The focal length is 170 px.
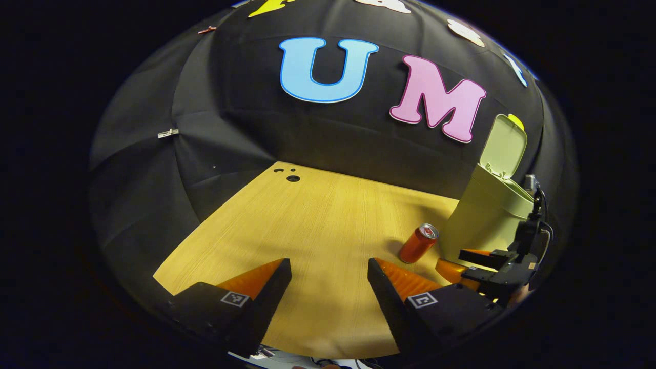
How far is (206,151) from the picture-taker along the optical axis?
532mm

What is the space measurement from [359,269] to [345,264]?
3.6cm

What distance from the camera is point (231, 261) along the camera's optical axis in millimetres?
280

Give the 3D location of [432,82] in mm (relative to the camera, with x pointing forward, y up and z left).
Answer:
(357, 414, -351)

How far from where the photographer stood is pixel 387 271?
12.1 cm

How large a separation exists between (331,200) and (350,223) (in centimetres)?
12.3

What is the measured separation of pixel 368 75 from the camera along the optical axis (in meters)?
0.400

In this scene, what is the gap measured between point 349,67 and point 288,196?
0.534 metres

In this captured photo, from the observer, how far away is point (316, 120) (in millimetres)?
543

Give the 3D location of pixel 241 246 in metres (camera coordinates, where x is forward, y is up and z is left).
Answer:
(0.323, -0.152, 0.203)

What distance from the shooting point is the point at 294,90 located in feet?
1.500

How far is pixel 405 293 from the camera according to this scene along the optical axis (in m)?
0.083

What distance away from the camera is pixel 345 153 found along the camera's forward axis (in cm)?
63.0

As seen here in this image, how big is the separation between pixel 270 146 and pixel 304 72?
0.378m

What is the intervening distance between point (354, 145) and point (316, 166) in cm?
19.9

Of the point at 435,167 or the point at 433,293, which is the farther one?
the point at 435,167

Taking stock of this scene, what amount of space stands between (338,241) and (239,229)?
0.850ft

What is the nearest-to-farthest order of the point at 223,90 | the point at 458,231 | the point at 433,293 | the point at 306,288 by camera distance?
the point at 433,293, the point at 306,288, the point at 458,231, the point at 223,90

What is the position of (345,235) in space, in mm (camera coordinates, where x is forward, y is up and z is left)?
(422, -140, -45)

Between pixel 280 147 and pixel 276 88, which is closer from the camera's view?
pixel 276 88

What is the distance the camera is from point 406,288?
90 millimetres

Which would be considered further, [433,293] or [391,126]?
[391,126]

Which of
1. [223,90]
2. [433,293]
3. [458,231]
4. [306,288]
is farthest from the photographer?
[223,90]
